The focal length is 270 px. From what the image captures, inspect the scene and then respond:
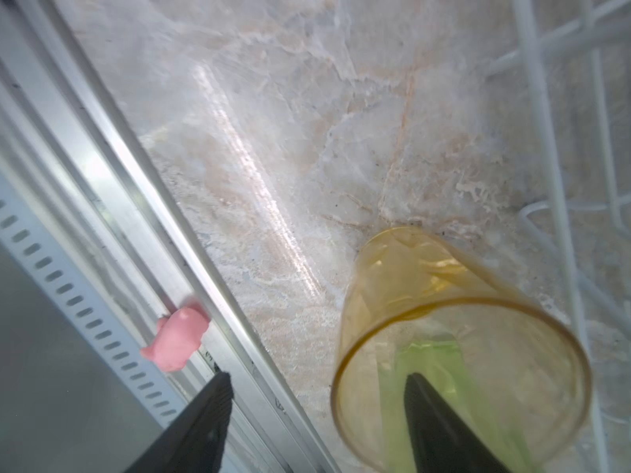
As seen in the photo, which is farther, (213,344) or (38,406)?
(38,406)

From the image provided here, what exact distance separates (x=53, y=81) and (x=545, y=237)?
29.9cm

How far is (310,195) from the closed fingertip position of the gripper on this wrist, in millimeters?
100

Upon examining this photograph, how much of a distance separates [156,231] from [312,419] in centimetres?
19.2

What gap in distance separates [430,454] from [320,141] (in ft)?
0.44

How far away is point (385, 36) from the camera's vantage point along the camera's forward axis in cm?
13.0

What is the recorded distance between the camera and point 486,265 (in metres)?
0.17

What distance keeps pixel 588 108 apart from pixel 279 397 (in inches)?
10.59

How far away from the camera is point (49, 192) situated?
6.96 inches

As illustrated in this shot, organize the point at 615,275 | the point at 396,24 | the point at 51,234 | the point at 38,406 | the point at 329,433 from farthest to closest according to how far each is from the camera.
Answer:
the point at 38,406 → the point at 329,433 → the point at 51,234 → the point at 615,275 → the point at 396,24

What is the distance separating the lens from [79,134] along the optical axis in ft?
0.53

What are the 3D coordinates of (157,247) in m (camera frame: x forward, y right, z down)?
(0.185, -0.109, 0.007)

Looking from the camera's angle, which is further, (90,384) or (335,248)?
(90,384)

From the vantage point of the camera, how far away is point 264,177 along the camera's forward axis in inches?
6.32

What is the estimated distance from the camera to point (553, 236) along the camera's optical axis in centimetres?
15.5

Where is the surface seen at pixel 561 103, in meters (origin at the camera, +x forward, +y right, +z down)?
(0.132, 0.124, -0.063)

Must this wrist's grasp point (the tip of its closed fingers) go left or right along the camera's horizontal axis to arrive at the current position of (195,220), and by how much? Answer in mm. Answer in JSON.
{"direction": "left", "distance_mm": 79}

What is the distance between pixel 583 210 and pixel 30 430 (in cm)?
49.9

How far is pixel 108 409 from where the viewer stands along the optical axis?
0.814 ft

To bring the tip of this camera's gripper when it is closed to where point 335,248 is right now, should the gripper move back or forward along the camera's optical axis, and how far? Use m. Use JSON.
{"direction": "forward", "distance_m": 0.078}

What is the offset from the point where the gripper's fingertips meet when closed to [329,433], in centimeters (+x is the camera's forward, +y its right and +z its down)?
(14.1, 1.2, 11.4)

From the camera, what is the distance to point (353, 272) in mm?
175

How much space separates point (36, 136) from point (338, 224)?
0.632 ft

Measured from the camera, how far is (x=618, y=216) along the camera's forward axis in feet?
0.48

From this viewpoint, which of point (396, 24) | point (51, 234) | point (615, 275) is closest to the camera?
point (396, 24)

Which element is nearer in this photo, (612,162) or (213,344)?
(612,162)

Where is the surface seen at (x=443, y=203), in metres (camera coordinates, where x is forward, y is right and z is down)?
(0.155, 0.076, -0.018)
